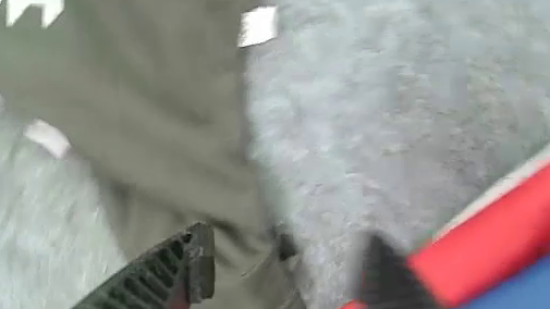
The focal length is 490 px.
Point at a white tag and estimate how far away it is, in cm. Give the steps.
Location: (256, 26)
Edges: (241, 26), (278, 26)
Size in pixels = 278 - 241 = 37 px
Actual size: about 1.8 cm
Distance from the camera = focal length * actual size / size in pixels = 490 * 1.8 / 37 = 23.8 cm
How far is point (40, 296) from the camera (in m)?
0.265
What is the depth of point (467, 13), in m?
0.245
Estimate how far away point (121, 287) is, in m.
0.102
